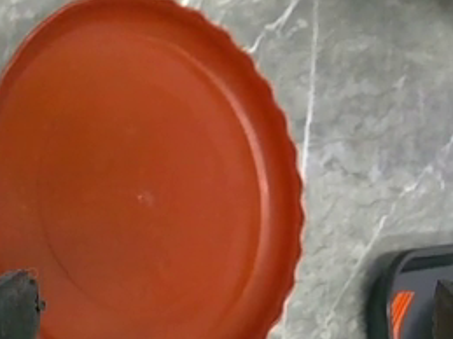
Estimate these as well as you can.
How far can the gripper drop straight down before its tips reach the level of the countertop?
approximately 141 mm
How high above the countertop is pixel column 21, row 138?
approximately 0 mm
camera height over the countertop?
approximately 249 mm
